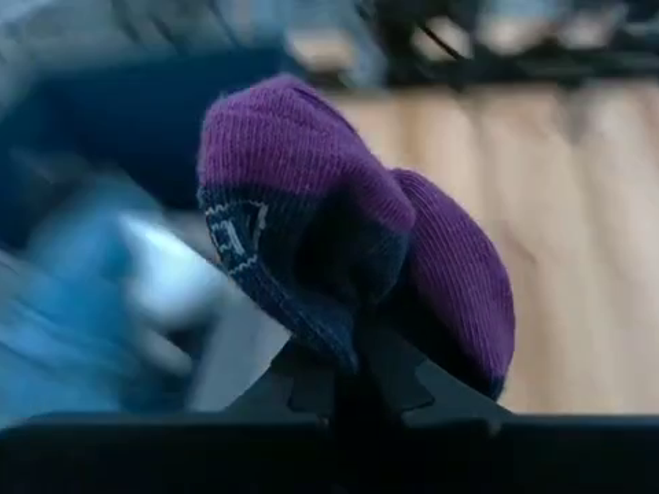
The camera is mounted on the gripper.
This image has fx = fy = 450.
Report the depth difference of pixel [647, 299] with respect to pixel [503, 347]. Answer in m. Number only.
0.326

Tell me the distance between the camera and pixel [463, 93]. Answer in m. Number only.
0.645

How far is pixel [503, 347] to pixel [486, 124]? Answer in m. Number only.
0.548

Of the two, pixel [391, 408] and pixel [380, 276], which one is farther back?
pixel [380, 276]

Let me know the depth of pixel [553, 203]. Answer in m. Number only.
0.515

Guess how far pixel [486, 124] is from the lens. Answer in m. Number only.
0.602

What distance is there between pixel [553, 203] and pixel [463, 93]? Answer in m. Number only.
0.222

Using depth, how far is pixel [647, 299] from pixel [391, 408]? Answer in m. Number only.
0.476

